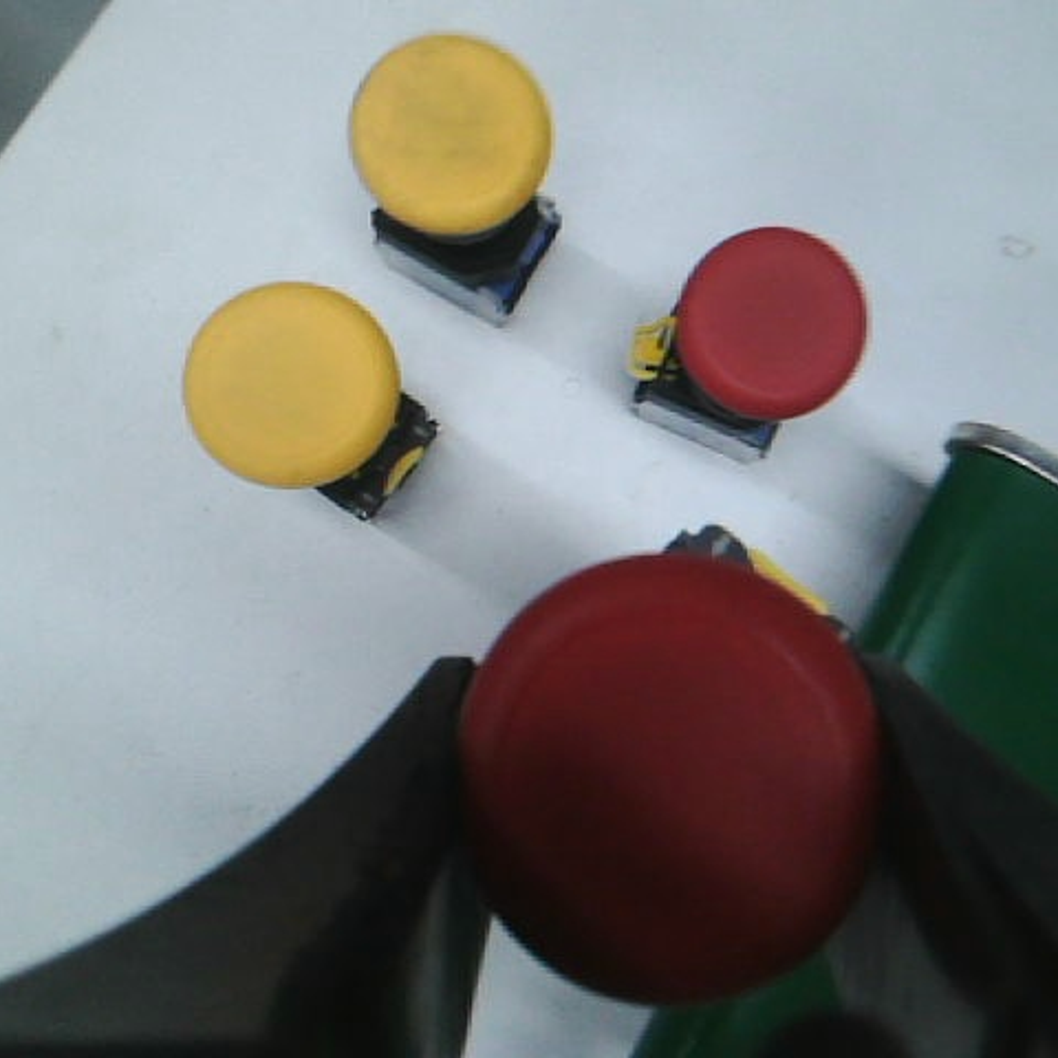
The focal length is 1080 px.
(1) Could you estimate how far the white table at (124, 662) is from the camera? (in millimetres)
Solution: 259mm or so.
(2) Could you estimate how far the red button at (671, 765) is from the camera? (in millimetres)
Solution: 95mm or so.
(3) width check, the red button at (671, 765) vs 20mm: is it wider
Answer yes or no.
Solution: Yes.
